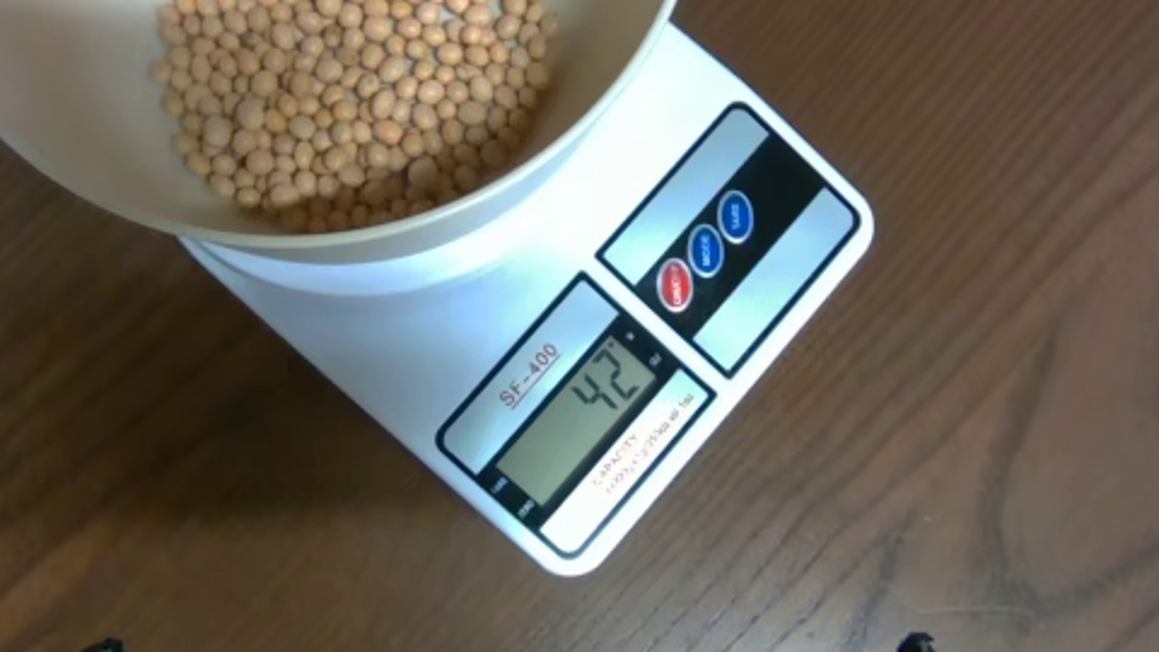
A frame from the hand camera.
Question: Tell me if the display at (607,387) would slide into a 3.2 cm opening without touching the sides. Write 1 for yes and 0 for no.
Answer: 1

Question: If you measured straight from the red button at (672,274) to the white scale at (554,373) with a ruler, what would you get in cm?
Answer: 4.8 cm

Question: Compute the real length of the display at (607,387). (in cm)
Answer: 5.2 cm

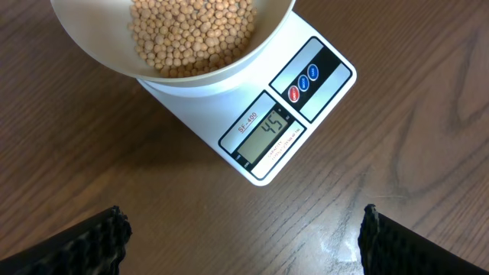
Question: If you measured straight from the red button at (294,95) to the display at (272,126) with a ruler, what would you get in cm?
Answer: 3.8 cm

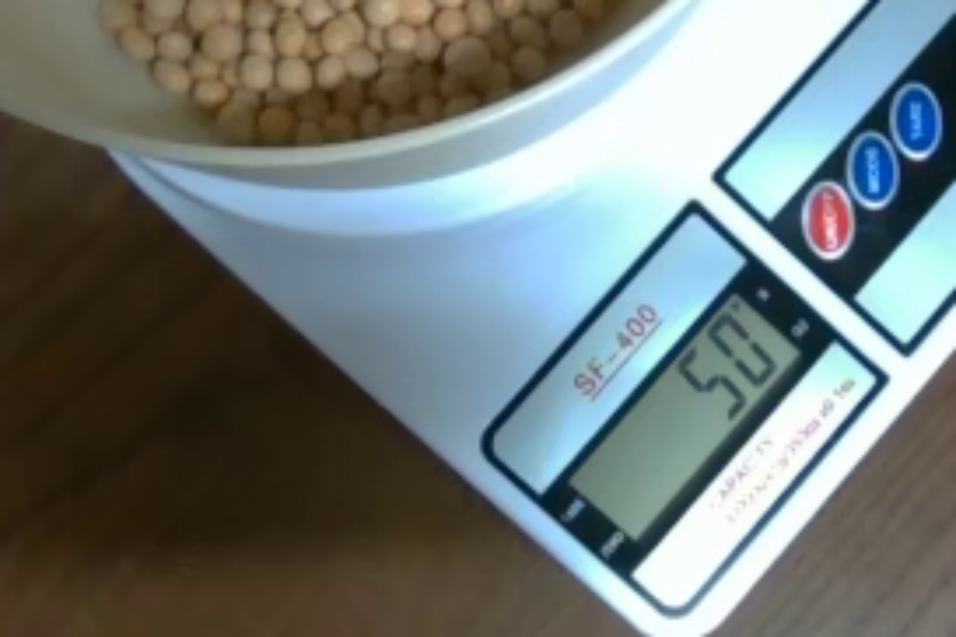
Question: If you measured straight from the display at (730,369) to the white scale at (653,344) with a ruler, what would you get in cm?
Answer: 1.7 cm

